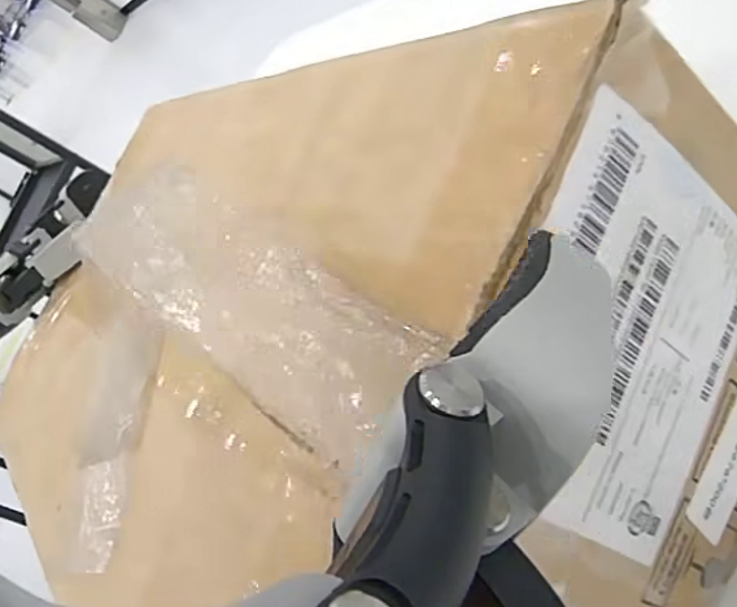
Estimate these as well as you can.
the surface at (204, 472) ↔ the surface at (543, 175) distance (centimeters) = 13.2
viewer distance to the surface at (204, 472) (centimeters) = 20.3
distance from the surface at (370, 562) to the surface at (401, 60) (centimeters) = 18.1
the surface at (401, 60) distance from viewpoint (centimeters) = 21.8
